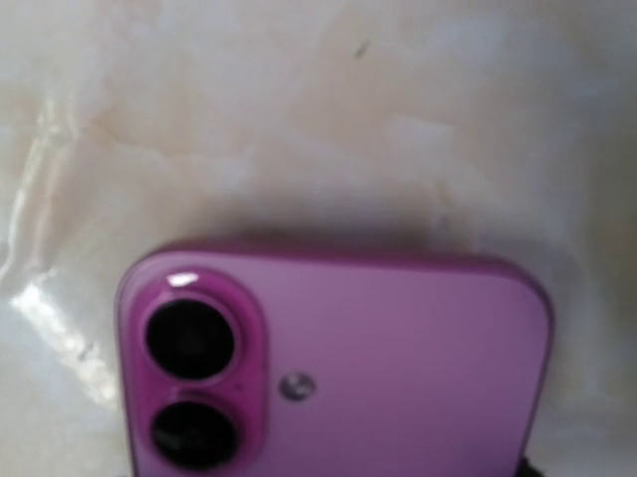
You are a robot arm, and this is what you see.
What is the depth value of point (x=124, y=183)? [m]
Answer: 0.090 m, roughly.
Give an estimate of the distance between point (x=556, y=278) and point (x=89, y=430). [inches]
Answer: I'd say 4.1 in.
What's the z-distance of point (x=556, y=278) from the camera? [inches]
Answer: 4.1 in or so.
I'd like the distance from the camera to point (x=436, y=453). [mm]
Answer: The camera is 80 mm from point (x=436, y=453).
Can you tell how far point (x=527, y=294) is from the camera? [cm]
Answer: About 7.2 cm from the camera.
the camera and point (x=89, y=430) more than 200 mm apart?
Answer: No
